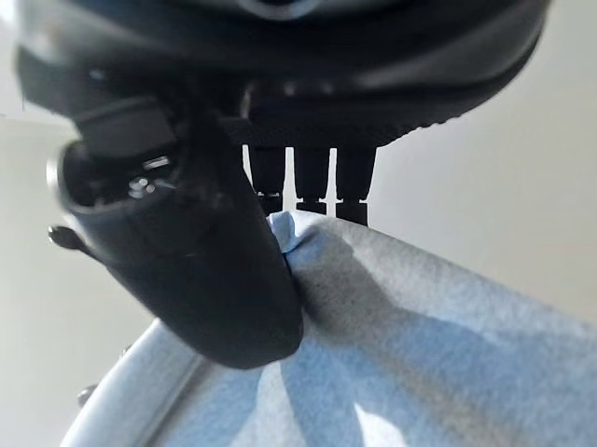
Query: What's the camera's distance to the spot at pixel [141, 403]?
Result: That's 8.5 centimeters.
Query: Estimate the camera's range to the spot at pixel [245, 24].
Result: I'd say 4.9 centimeters.
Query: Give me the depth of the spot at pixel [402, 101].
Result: 6.3 centimeters, roughly.
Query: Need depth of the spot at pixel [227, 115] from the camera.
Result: I'd say 6.1 centimeters.
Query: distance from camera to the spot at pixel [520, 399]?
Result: Its depth is about 6.2 centimeters.
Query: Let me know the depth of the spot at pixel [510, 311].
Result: Its depth is about 7.2 centimeters.
